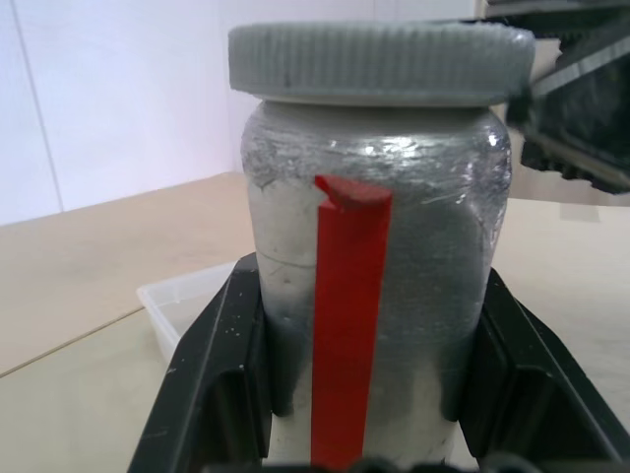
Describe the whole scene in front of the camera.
A pale container with a ribbed lid and a strip of red tape is held up close between two black gripper fingers. Behind it are a light tabletop with a clear plastic tray and a plain white wall. Part of another dark mechanical device is visible at the upper right, near the lid.
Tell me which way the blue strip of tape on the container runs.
The strip is red, and it runs vertically.
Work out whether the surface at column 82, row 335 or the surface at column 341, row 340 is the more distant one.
The surface at column 82, row 335 sits farther back.
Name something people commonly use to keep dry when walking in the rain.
People commonly use an umbrella to keep dry in the rain.
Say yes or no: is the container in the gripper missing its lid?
No, the container has a lid on it.
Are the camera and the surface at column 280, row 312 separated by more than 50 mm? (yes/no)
yes
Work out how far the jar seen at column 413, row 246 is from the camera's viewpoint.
57 mm.
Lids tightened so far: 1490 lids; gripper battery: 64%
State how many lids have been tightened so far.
1490 lids have been tightened so far.
